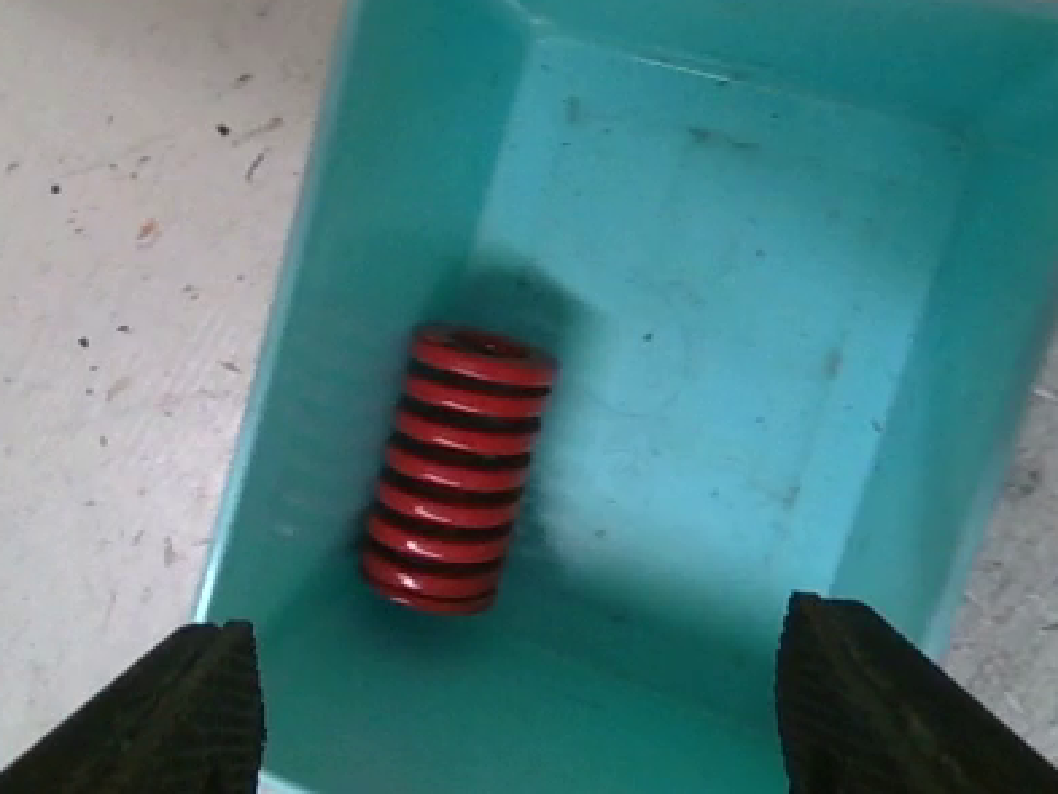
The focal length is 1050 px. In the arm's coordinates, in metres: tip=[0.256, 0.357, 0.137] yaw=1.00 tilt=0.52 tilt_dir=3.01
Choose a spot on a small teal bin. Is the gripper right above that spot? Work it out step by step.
Small teal bin: at (343, 170)
Going straight down, the gripper lands at: (650, 457)
Gap right in the picture ≈ -0.042 m
Gap up in the picture ≈ 0.054 m
Picture right, in the arm's axes = (cos(yaw), sin(yaw)) = (cos(1.00), sin(1.00)) = (0.540, 0.841)
Picture up, in the arm's axes = (-sin(yaw), cos(yaw)) = (-0.841, 0.540)
Move = gap right · picture right + gap up · picture up = -0.042 · (0.540, 0.841) + 0.054 · (-0.841, 0.540) = (-0.068, -0.006) m
Goal = tip + move = (0.256, 0.357) + (-0.068, -0.006) = (0.188, 0.351) m
Distance to move = √((-0.068)² + (-0.006)²) = 0.068 m
Lined up (within 0.02 m)? 0.068 ≥ 0.02, so no
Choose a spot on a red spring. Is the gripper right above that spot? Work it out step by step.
Red spring: at (456, 466)
Going straight down, the gripper lands at: (650, 457)
Gap right in the picture ≈ -0.034 m
Gap up in the picture ≈ 0.002 m
Picture right, in the arm's axes = (cos(yaw), sin(yaw)) = (cos(1.00), sin(1.00)) = (0.540, 0.841)
Picture up, in the arm's axes = (-sin(yaw), cos(yaw)) = (-0.841, 0.540)
Move = gap right · picture right + gap up · picture up = -0.034 · (0.540, 0.841) + 0.002 · (-0.841, 0.540) = (-0.020, -0.028) m
Goal = tip + move = (0.256, 0.357) + (-0.020, -0.028) = (0.236, 0.329) m
Distance to move = √((-0.020)² + (-0.028)²) = 0.034 m
Lined up (within 0.02 m)? 0.034 ≥ 0.02, so no
